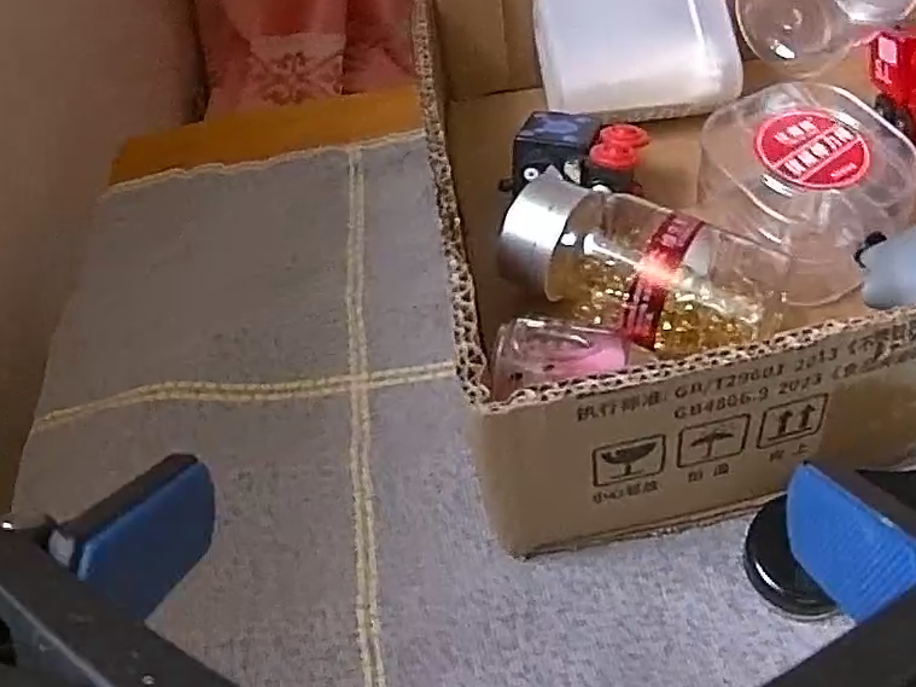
Question: How wide do my fingers need to spread to hold the jar at pixel (x=629, y=266)?
Answer: 0.043 metres.

Question: how long is the thing, the jar at pixel (x=629, y=266)
Answer: 0.096 metres.

Question: depth from camera for the cardboard box
Answer: 0.237 metres.

Question: Of the two, the white container at pixel (x=622, y=42) and the jar at pixel (x=629, y=266), which is closest to the camera?
Answer: The jar.

Question: Estimate the real-world distance between the white container at pixel (x=622, y=42) and the cardboard box at pixel (x=682, y=441).
Answer: 0.203 metres.

